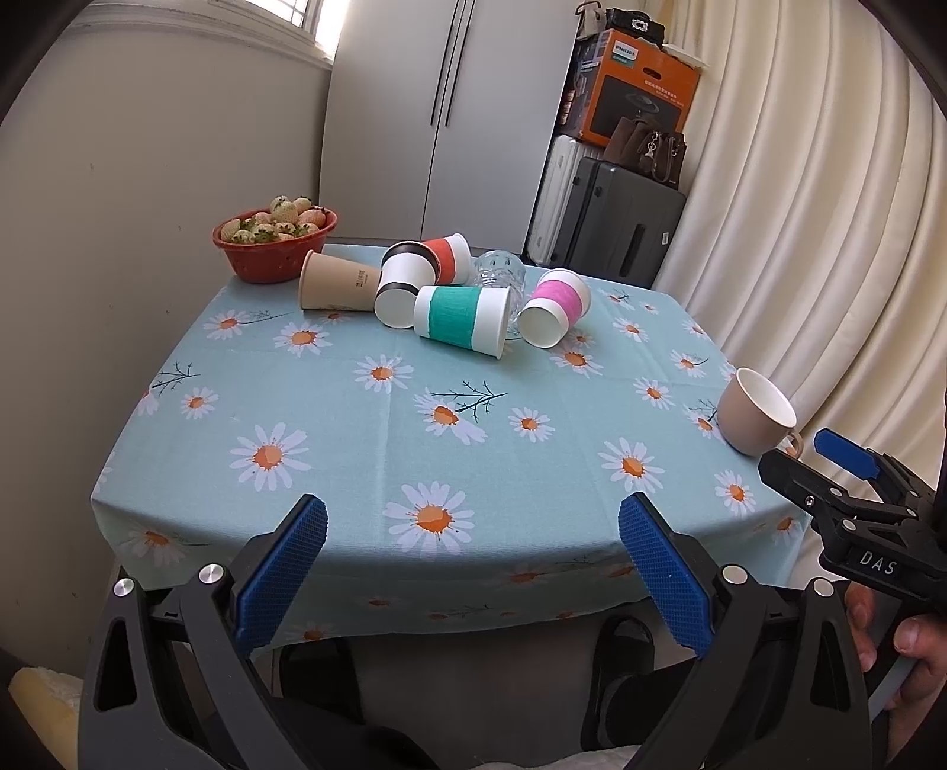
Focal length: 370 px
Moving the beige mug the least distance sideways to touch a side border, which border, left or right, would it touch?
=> right
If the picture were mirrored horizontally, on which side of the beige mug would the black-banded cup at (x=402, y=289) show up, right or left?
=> right
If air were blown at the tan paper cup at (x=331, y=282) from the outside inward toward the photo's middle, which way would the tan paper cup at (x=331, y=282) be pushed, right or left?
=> right
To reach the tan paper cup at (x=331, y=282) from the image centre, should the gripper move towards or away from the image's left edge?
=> towards
